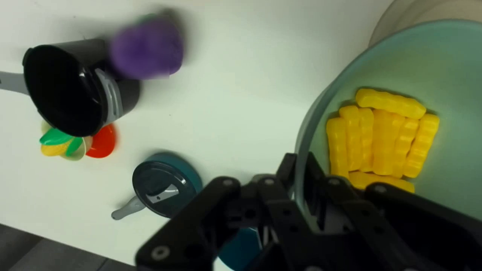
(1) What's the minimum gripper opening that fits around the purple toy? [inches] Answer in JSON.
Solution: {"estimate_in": 3.2}
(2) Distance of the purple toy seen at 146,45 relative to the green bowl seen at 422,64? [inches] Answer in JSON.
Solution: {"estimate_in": 10.1}
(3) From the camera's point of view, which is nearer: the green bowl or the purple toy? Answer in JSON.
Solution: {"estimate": "green bowl"}
